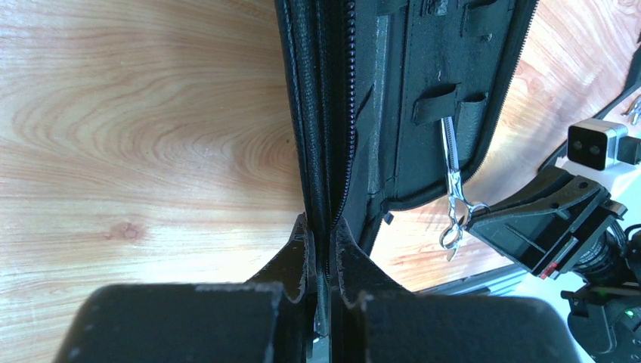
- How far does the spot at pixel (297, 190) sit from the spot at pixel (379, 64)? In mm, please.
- Straight line: 87 mm.
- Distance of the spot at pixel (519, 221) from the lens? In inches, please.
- 11.8 in from the camera.
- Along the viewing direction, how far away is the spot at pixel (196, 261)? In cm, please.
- 19.1 cm or so.
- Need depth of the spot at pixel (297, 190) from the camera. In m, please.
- Depth: 0.204 m.
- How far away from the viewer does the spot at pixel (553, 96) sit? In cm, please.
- 31.9 cm, roughly.
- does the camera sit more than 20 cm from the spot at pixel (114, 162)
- Nope
